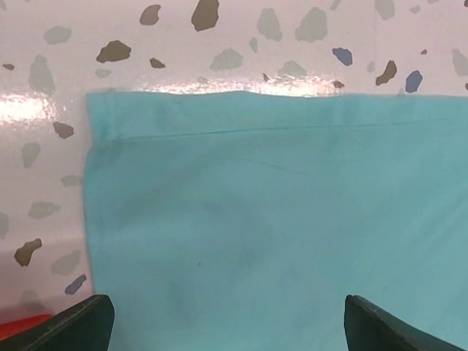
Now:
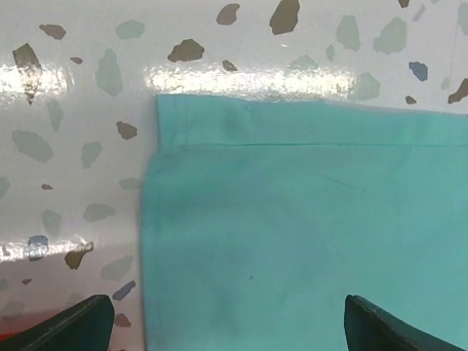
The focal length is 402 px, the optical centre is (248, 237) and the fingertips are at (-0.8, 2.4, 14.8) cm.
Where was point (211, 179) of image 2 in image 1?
[148, 170]
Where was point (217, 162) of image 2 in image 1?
[151, 154]
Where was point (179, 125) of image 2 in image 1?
[110, 121]
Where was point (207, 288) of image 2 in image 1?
[157, 277]
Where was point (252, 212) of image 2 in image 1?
[193, 200]
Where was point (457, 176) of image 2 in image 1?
[393, 153]
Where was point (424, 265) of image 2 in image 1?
[371, 242]
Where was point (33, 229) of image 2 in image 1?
out of view
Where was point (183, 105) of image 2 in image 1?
[112, 101]
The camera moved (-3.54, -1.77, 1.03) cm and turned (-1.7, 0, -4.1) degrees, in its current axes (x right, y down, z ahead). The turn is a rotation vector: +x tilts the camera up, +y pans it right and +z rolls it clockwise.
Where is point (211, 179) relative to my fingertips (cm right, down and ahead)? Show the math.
Match in image 1: (148, 170)
Lens distortion: small
Corrected for the turn = (148, 170) rotated by (1.7, 0, 4.1) degrees = (153, 151)
Shift in x = 153 - 211 = -58 px
Pixels from centre = 153 - 248 = -95 px
Depth = (focal length · move right - pixels from centre · move ahead) / shift = (402 · (-3.54) - (-95) · 1.03) / (-58) = (-1423.08 - (-97.85)) / (-58) = -1325.23 / (-58) = 22.8 cm
Right of the camera = (x - centre x) · depth / focal length = (211 - 248) · 22.8 / 402 = -2.1 cm
Down from the camera = (y - centre y) · depth / focal length = (179 - 237) · 22.8 / 402 = -3.3 cm
Offset = (right, down, depth) - fingertips = (-2.1, -3.3, 22.8) - (-0.8, 2.4, 14.8) = (-1.3, -5.7, 8.0) cm
Would the fingertips close on that exact spot? no
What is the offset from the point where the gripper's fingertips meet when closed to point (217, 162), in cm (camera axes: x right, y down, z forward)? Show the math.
Match in image 1: (151, 154)
Lens distortion: small
Corrected for the turn = (151, 154) rotated by (1.7, 0, 4.1) degrees = (157, 135)
Shift in x = 157 - 217 = -60 px
Pixels from centre = 157 - 248 = -91 px
Depth = (focal length · move right - pixels from centre · move ahead) / shift = (402 · (-3.54) - (-91) · 1.03) / (-60) = (-1423.08 - (-93.73)) / (-60) = -1329.35 / (-60) = 22.2 cm
Right of the camera = (x - centre x) · depth / focal length = (217 - 248) · 22.2 / 402 = -1.7 cm
Down from the camera = (y - centre y) · depth / focal length = (162 - 237) · 22.2 / 402 = -4.1 cm
Offset = (right, down, depth) - fingertips = (-1.7, -4.1, 22.2) - (-0.8, 2.4, 14.8) = (-0.9, -6.5, 7.4) cm
Would the fingertips close on that exact spot? no
